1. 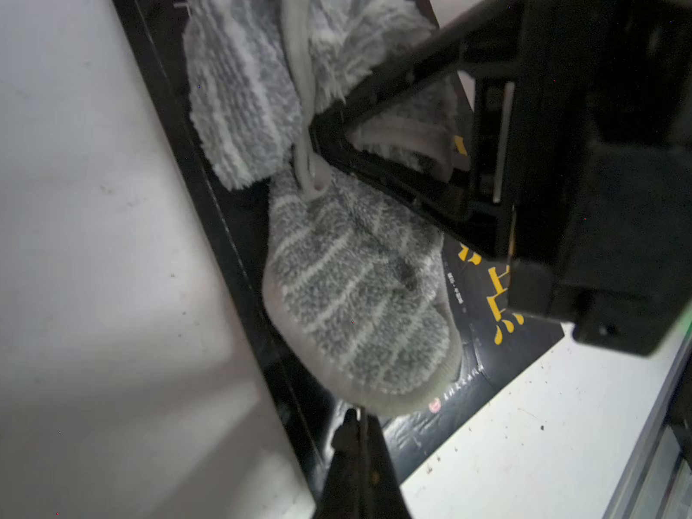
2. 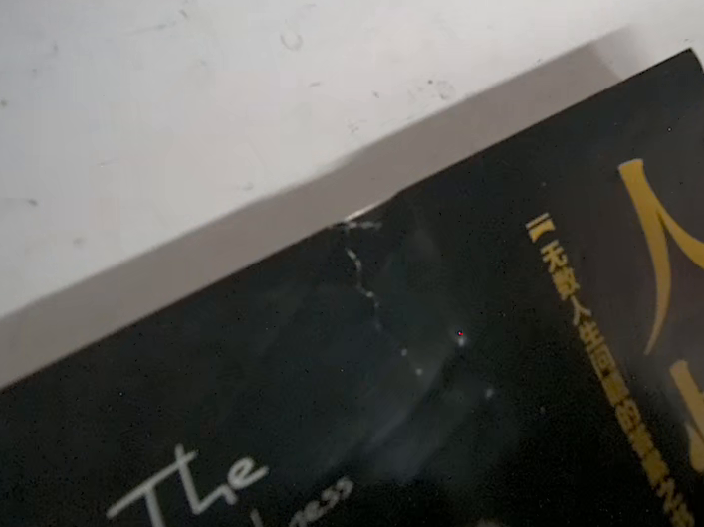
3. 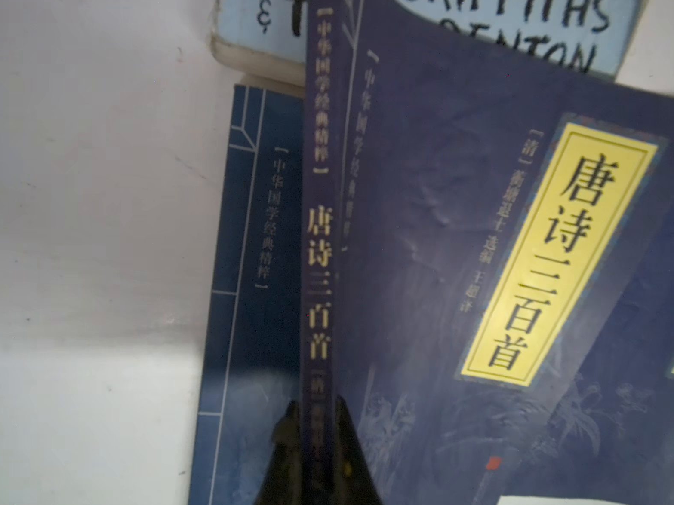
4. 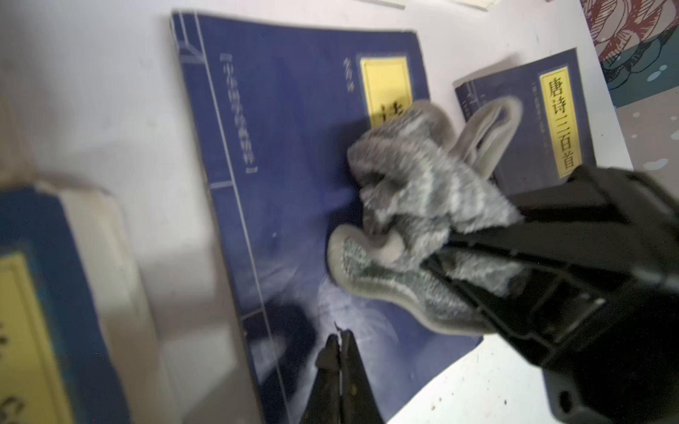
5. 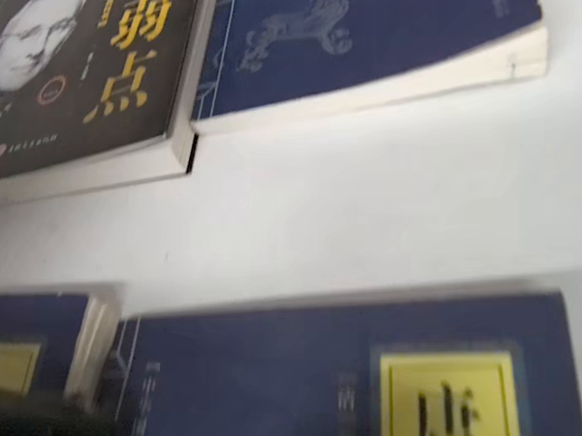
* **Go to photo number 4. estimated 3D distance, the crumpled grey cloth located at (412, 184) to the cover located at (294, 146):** 55 mm.
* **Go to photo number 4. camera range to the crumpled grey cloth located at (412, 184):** 95 mm.
